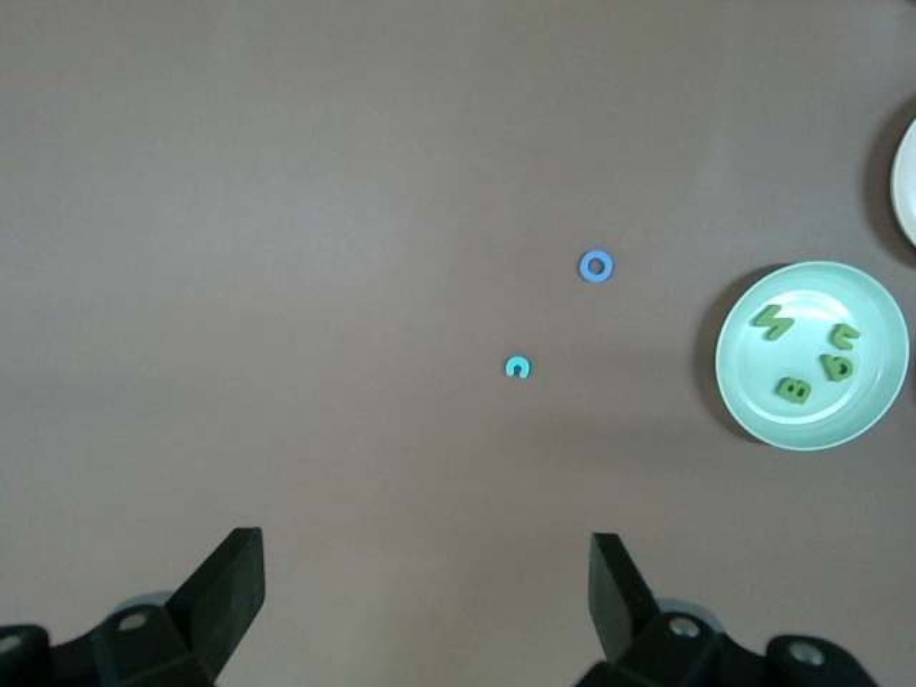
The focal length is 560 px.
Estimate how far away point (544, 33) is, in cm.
56.4
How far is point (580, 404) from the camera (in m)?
0.608
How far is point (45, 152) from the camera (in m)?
0.590
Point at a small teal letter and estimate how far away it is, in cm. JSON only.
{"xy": [517, 368], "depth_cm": 60.2}
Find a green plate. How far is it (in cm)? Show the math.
Pixel: (744, 394)
Opposite edges: (812, 262), (812, 450)
Size in pixels = 450 − 262 = 188 px
Real size ≈ 19.7 cm
Distance = focal length × real size / size in pixels = 560 × 19.7 / 188 = 58.7 cm
